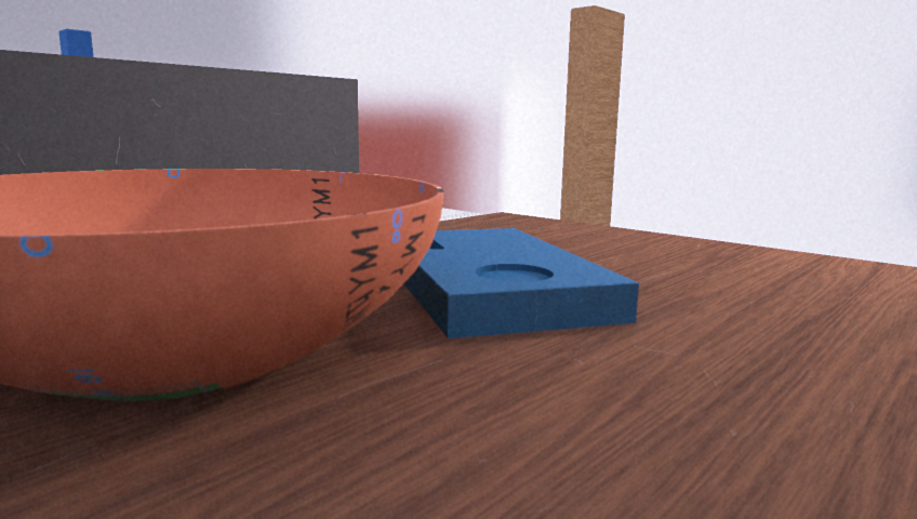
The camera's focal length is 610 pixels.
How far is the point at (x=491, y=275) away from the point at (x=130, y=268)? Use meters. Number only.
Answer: 0.223
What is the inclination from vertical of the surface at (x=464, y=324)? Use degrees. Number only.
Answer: 0
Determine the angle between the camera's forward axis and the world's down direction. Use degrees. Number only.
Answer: 78
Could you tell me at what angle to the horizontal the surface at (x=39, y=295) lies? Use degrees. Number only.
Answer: 72
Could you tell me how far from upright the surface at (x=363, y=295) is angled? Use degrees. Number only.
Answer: 33
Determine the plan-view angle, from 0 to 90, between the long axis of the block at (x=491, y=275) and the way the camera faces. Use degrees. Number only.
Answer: 17
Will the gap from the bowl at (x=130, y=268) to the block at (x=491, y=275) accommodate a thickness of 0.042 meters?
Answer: no
